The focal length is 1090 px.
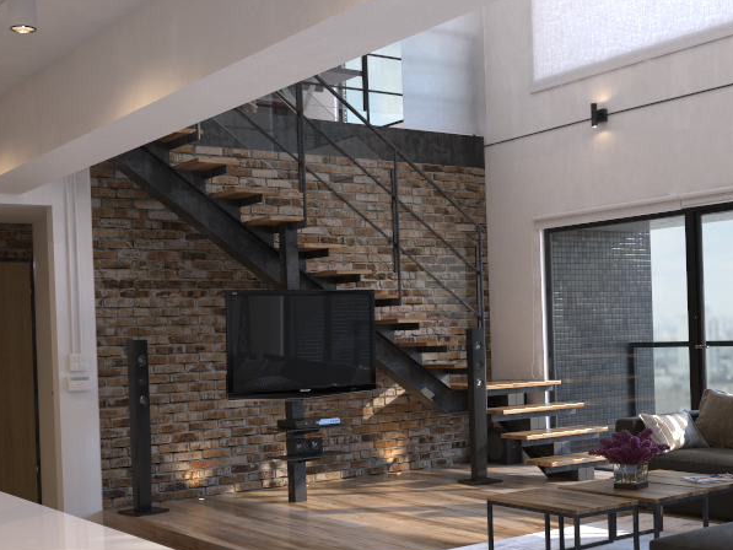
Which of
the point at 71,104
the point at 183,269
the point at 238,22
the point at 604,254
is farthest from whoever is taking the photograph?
the point at 604,254

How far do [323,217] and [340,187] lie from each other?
1.07 metres

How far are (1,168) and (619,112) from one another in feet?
15.2

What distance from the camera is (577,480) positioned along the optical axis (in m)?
8.20

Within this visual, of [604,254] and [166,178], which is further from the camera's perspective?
[604,254]

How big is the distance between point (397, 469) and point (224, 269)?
7.56 feet

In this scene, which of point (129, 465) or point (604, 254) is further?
point (604, 254)

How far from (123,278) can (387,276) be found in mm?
2327

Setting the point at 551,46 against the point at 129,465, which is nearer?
the point at 129,465

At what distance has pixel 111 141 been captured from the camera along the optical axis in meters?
5.73

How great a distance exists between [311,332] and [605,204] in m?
2.69

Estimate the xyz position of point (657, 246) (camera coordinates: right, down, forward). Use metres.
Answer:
(2.25, -0.22, 8.35)

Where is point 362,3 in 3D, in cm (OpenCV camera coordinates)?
(-1, -85, 347)

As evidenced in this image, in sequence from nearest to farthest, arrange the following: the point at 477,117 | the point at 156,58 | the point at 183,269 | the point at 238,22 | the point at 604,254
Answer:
1. the point at 238,22
2. the point at 156,58
3. the point at 183,269
4. the point at 604,254
5. the point at 477,117

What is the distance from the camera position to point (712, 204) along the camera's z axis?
311 inches

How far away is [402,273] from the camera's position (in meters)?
8.18

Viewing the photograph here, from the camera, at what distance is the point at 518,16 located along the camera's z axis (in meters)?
9.60

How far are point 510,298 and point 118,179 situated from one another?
141 inches

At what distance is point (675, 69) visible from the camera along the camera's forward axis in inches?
320

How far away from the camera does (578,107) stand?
8.98 meters

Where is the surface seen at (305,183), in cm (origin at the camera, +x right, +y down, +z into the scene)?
(-43, -64, 771)

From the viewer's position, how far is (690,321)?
26.4ft

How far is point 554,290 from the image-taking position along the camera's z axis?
9.29 meters
